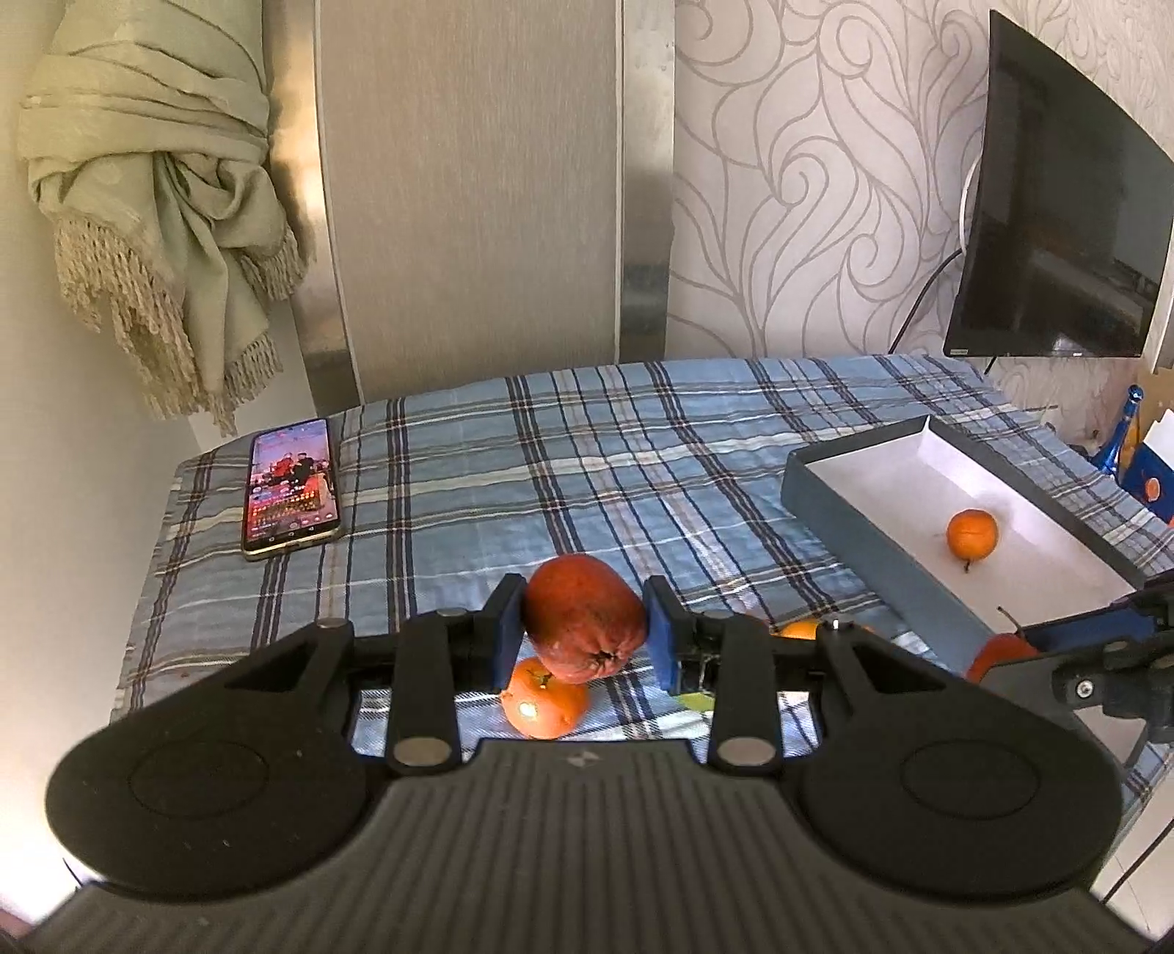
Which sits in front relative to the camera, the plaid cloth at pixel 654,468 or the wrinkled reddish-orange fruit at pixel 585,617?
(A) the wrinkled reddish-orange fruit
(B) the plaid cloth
(A) the wrinkled reddish-orange fruit
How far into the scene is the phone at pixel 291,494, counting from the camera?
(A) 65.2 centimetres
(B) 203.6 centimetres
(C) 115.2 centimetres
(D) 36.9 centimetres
(D) 36.9 centimetres
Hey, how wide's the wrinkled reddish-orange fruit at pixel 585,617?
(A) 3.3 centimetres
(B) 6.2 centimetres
(A) 3.3 centimetres
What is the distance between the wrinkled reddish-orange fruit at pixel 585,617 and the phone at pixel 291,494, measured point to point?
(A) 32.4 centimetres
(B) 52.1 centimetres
(A) 32.4 centimetres
